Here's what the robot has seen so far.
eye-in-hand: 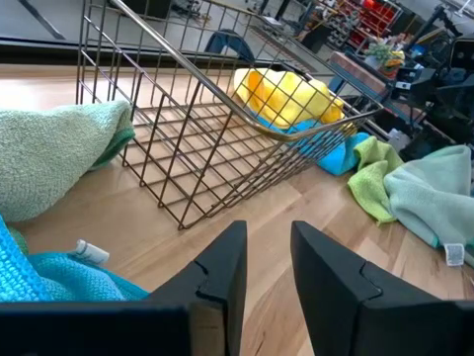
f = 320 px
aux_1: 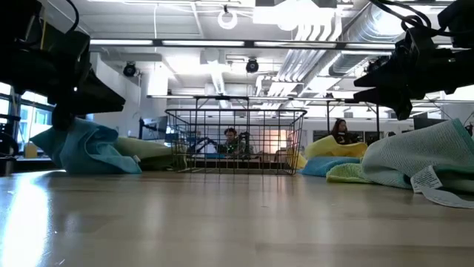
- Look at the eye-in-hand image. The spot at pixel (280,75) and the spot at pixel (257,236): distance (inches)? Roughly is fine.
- I get 12 inches.
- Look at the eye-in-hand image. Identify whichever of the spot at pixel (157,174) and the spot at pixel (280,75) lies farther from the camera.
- Probably the spot at pixel (280,75).
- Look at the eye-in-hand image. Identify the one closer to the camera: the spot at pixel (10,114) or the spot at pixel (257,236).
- Looks like the spot at pixel (10,114).
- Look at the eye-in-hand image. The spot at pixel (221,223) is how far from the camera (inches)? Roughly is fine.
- Approximately 11 inches.
